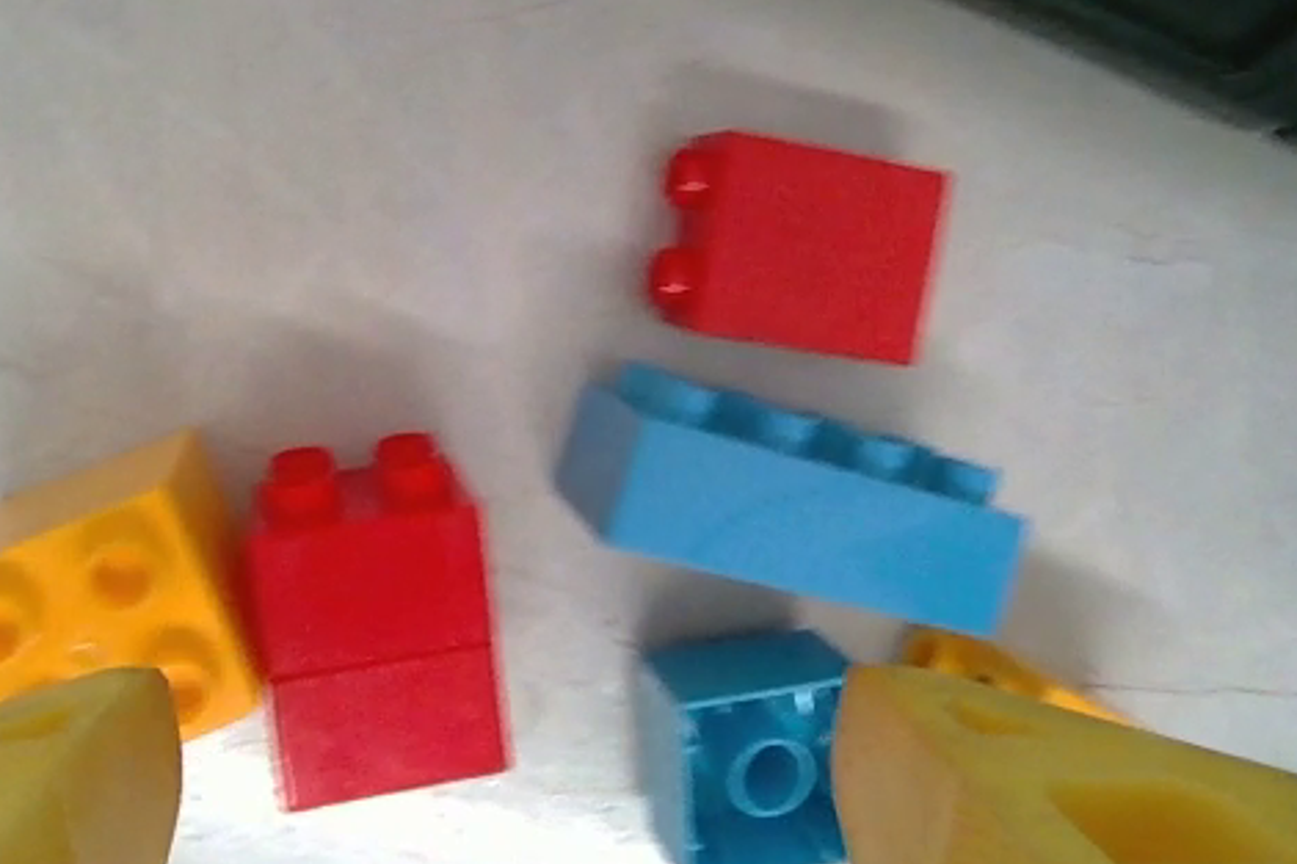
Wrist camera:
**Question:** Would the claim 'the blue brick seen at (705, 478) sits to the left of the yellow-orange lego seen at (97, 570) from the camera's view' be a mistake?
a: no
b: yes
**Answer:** b: yes

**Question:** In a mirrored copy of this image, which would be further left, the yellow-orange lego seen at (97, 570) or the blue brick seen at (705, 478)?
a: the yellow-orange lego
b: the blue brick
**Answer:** b: the blue brick

